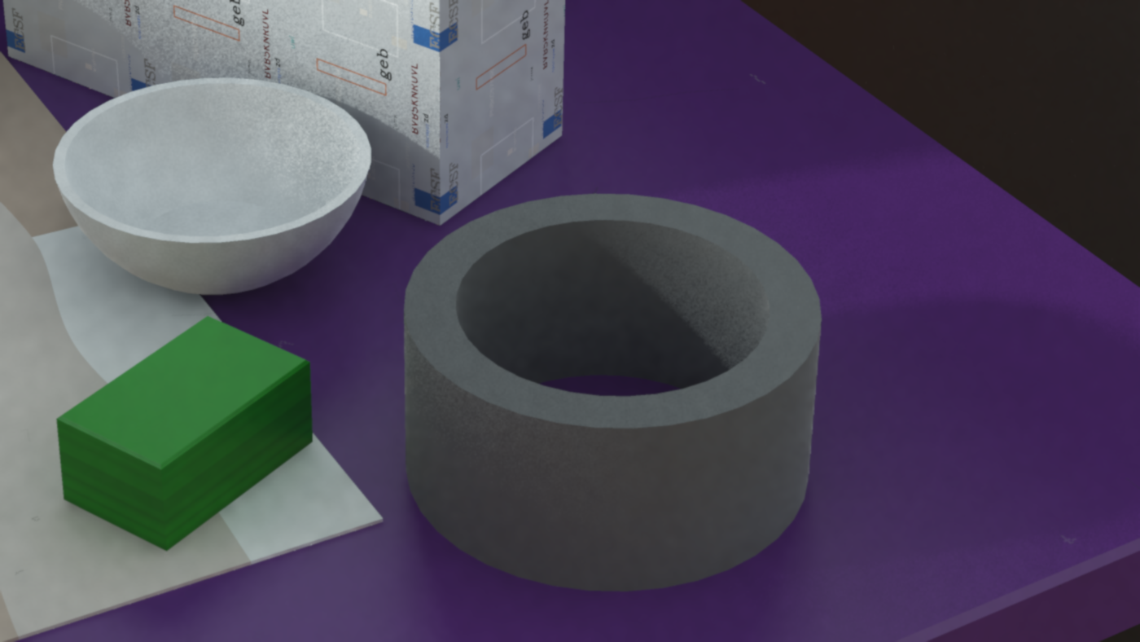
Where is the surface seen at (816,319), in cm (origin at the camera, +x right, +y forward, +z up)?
(5.9, 72.9, 0.0)

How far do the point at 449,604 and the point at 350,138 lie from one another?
167 mm

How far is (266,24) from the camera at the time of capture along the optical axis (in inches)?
33.45

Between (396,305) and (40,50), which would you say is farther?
(40,50)

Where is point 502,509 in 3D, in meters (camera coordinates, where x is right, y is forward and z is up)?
(-0.016, 0.714, -0.044)

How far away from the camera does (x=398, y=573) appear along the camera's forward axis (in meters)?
0.722

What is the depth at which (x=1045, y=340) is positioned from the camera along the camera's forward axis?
31.83 inches

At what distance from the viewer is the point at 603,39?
939 millimetres

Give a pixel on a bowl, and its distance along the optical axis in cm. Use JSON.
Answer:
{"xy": [212, 181], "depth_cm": 85.0}

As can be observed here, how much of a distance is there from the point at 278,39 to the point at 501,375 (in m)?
0.182

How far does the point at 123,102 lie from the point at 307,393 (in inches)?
5.12

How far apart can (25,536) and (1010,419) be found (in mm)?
251

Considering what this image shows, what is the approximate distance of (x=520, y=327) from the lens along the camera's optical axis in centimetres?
77.4

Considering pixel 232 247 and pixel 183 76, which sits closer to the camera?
pixel 232 247

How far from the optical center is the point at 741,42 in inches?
36.98

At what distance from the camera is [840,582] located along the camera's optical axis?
72.3 centimetres

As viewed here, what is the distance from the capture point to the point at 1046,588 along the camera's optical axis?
725 mm

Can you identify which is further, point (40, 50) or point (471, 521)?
point (40, 50)
